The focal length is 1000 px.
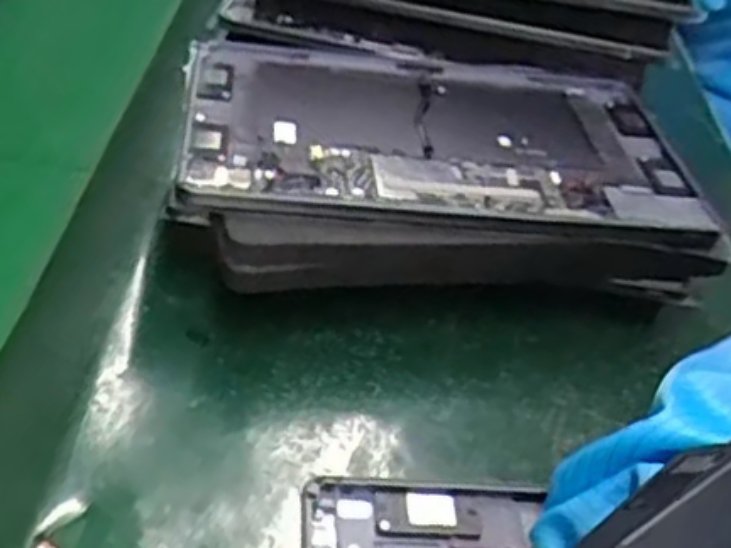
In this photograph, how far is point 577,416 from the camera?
1.457ft

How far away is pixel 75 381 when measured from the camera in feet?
1.36

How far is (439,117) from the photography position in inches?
21.23

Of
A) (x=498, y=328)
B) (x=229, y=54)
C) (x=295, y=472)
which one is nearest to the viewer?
(x=295, y=472)

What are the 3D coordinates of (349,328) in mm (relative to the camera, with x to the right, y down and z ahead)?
(-8, 26, 469)

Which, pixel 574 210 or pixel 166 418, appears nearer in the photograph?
pixel 166 418

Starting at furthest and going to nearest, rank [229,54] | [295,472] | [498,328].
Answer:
[229,54] > [498,328] > [295,472]

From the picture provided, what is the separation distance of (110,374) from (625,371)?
234 mm

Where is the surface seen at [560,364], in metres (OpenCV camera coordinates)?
(0.091, 0.042, 0.467)

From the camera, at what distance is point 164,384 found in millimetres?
424

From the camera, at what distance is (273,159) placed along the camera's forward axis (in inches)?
18.85

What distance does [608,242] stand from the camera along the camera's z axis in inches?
18.33

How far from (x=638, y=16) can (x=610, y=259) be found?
0.589ft

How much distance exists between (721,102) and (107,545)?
85.0cm

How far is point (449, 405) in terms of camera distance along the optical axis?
0.44m

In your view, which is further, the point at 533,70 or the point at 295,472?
the point at 533,70

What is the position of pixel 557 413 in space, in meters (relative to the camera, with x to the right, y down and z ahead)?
(0.085, 0.062, 0.444)

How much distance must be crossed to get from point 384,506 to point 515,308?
150mm

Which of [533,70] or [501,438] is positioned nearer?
[501,438]

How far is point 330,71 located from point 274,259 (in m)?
0.17

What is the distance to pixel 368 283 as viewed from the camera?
1.471 ft

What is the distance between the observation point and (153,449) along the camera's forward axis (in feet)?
1.29

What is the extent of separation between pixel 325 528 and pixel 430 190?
0.18 m
